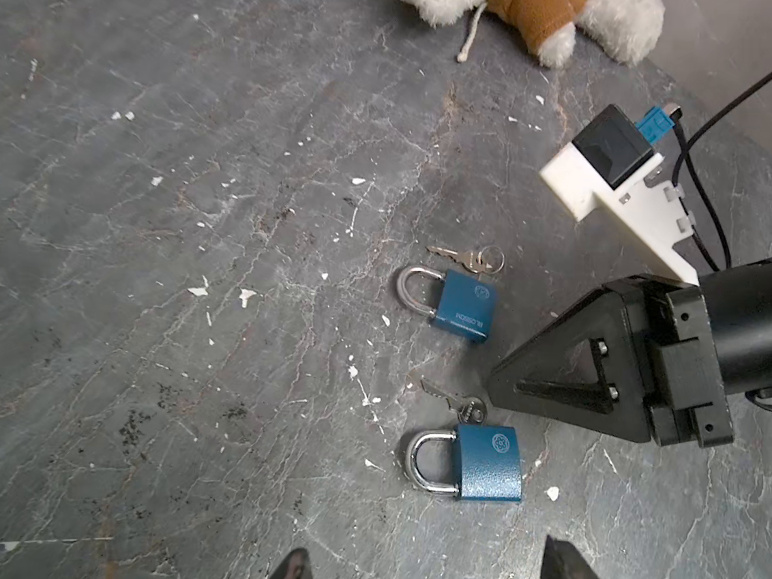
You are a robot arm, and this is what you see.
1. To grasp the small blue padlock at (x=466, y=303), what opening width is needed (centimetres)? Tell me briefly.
Around 3.7 cm, I'd say.
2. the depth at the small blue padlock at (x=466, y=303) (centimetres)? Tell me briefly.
Its depth is about 28.3 cm.
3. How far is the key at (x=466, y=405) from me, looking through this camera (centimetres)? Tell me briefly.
Around 26.8 cm.
